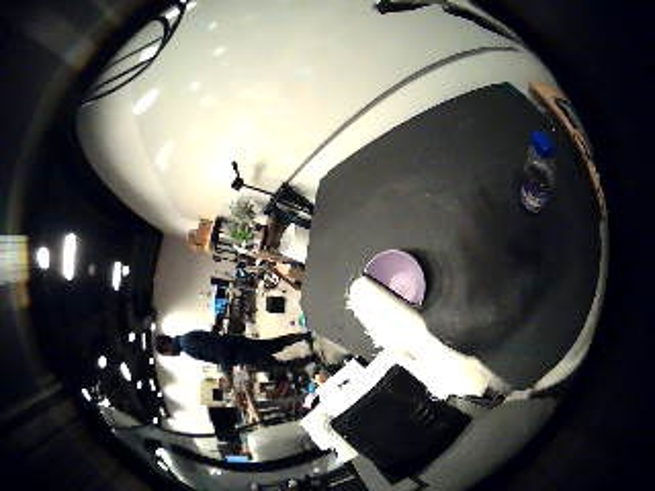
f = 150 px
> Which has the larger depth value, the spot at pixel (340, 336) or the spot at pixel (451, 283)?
The spot at pixel (340, 336)
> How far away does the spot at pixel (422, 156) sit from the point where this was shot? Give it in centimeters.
43 cm
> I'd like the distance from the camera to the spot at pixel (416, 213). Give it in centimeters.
41 cm
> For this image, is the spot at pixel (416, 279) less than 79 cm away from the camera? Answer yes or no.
Yes
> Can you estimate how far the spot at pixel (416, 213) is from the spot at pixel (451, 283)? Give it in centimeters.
21 cm
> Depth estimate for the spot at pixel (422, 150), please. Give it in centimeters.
43 cm
